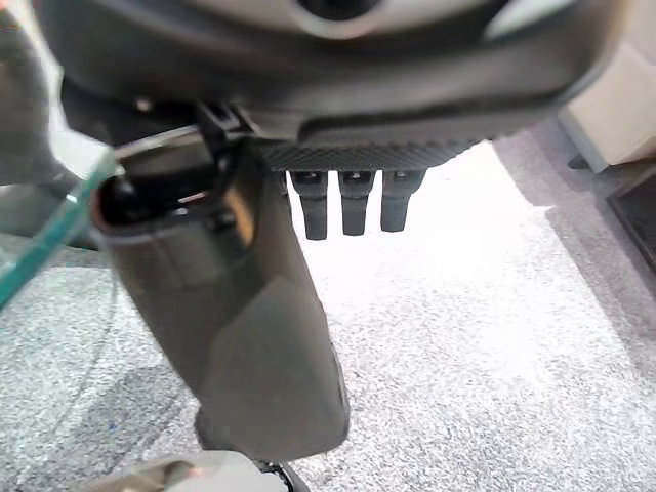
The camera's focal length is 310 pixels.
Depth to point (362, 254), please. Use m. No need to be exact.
0.54 m.

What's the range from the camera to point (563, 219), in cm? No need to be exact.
61 cm.

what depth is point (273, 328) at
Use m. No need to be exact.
0.07 m.

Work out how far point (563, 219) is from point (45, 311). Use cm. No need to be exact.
91 cm.

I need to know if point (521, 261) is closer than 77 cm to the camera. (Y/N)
Y.

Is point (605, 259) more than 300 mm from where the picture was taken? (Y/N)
Y.

